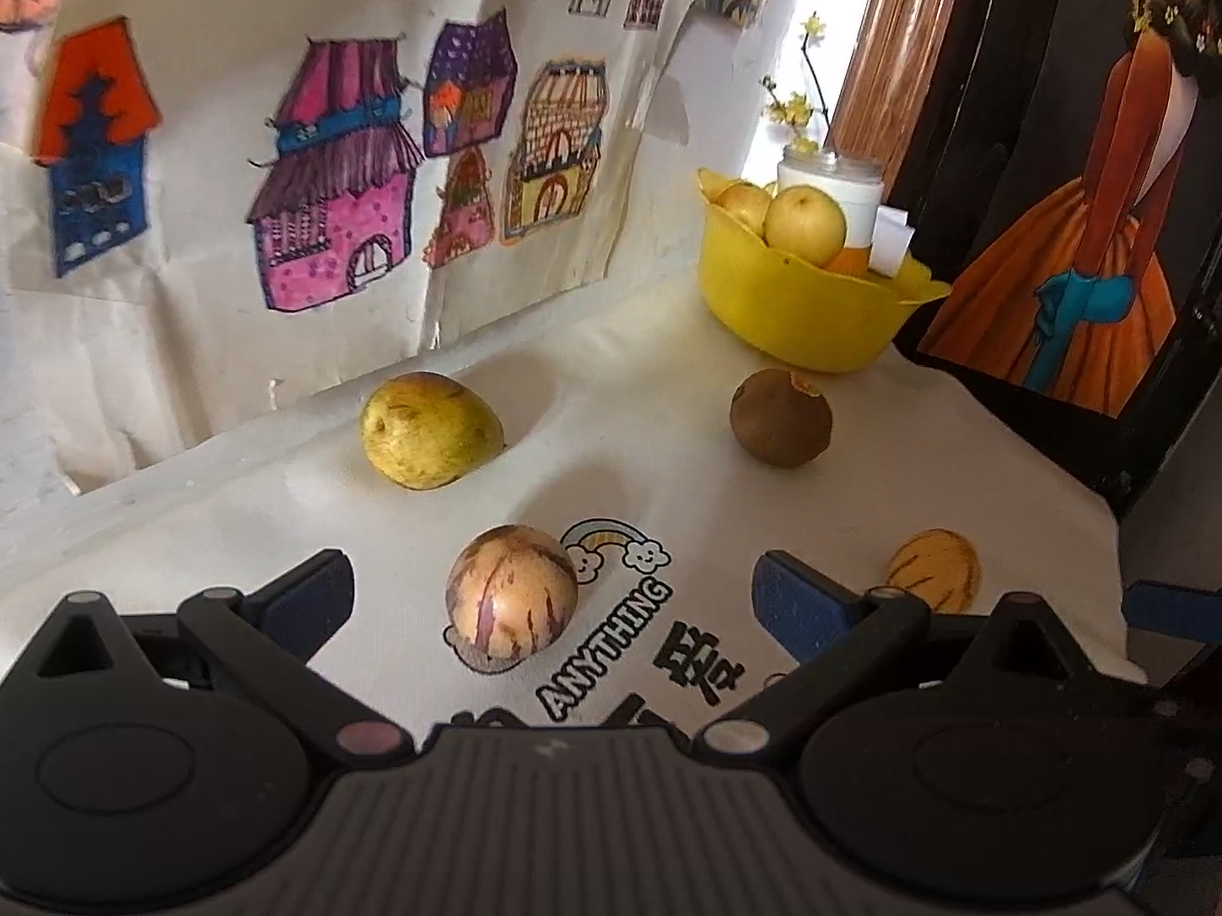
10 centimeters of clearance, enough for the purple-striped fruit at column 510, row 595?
Yes.

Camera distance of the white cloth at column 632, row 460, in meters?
Approximately 0.337 meters.

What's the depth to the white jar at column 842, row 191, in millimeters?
Approximately 384 millimeters.

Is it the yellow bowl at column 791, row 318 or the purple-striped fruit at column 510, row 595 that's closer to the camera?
The purple-striped fruit.

